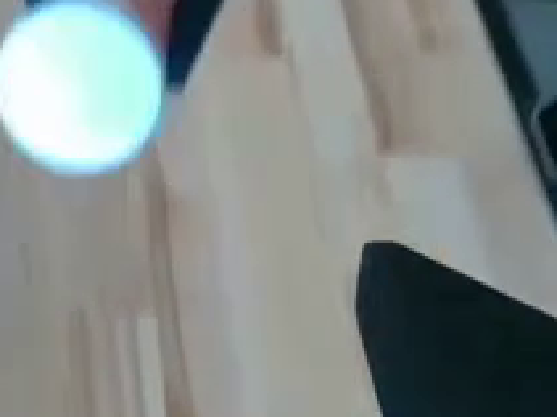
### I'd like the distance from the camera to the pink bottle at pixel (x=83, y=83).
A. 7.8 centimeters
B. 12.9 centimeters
B

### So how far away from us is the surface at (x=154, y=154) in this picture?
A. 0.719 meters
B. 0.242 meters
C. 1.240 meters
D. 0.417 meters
D

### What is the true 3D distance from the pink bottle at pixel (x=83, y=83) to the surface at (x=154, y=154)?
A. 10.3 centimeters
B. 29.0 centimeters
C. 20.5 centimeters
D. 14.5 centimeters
B

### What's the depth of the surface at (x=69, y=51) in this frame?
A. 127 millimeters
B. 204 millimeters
A

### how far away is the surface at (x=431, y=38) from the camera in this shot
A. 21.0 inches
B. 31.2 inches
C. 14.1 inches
A

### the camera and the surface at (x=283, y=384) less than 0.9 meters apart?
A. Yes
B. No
A

